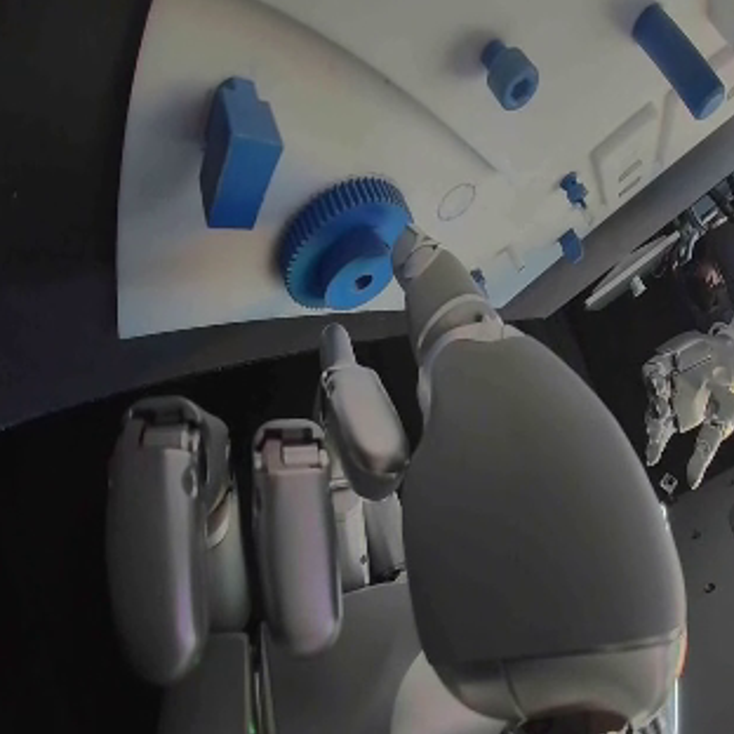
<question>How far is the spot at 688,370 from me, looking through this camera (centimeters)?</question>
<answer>Approx. 23.5 centimetres.</answer>
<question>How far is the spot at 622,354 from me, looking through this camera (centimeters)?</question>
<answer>Approx. 201.0 centimetres.</answer>
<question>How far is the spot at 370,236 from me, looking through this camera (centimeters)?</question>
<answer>Approx. 12.4 centimetres.</answer>
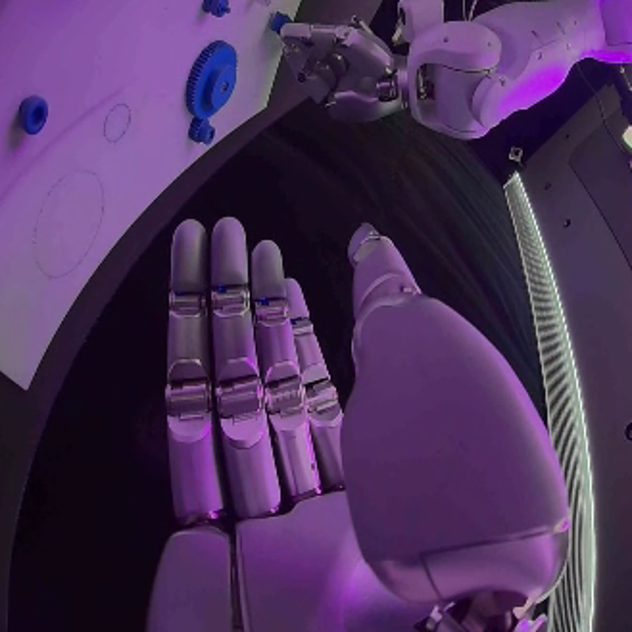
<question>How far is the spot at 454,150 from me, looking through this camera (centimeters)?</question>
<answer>Approx. 174.1 centimetres.</answer>
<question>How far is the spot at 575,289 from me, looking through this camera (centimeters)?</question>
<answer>Approx. 118.5 centimetres.</answer>
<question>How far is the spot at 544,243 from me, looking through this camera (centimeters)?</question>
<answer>Approx. 158.7 centimetres.</answer>
